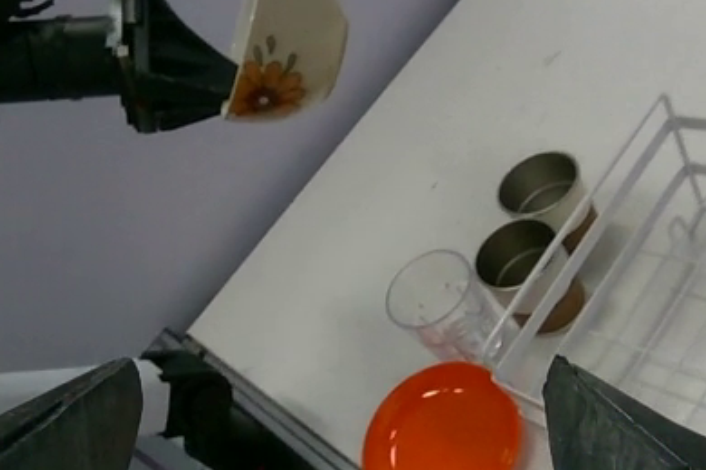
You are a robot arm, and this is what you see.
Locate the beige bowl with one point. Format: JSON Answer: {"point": [288, 33]}
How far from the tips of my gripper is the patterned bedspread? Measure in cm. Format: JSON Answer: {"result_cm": null}
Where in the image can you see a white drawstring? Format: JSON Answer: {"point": null}
